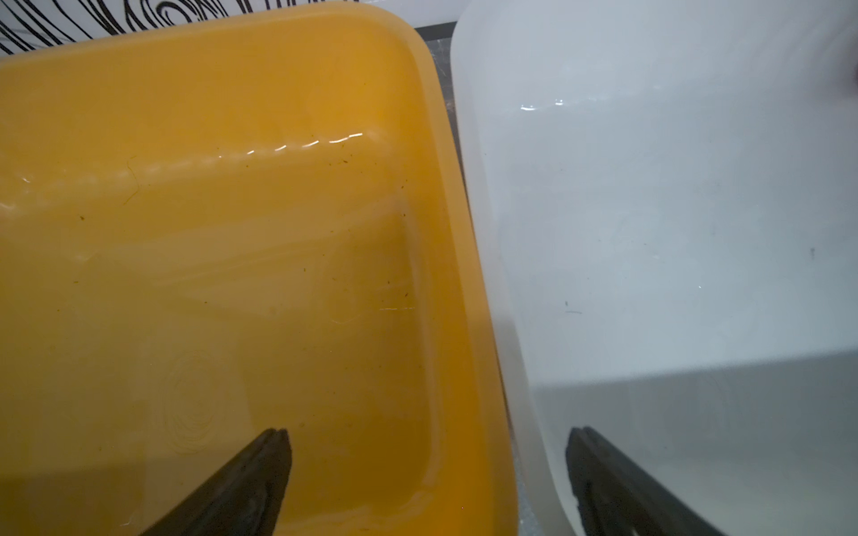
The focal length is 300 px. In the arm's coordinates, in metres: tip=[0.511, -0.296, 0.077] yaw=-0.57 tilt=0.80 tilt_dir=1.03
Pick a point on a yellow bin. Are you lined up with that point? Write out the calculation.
Yellow bin: at (239, 266)
Going straight down, the gripper lands at: (429, 416)
Offset right in the picture ≈ -0.117 m
Offset up in the picture ≈ 0.078 m
Picture right, in the arm's axes = (cos(yaw), sin(yaw)) = (cos(-0.57), sin(-0.57)) = (0.842, -0.540)
Picture up, in the arm's axes = (-sin(yaw), cos(yaw)) = (0.540, 0.842)
Move = offset right · picture right + offset up · picture up = -0.117 · (0.842, -0.540) + 0.078 · (0.540, 0.842) = (-0.056, 0.129) m
Target = tip + move = (0.511, -0.296) + (-0.056, 0.129) = (0.455, -0.167) m
Length of the move = √((-0.056)² + 0.129²) = 0.141 m
Lined up (within 0.02 m)? 0.141 ≥ 0.02, so no
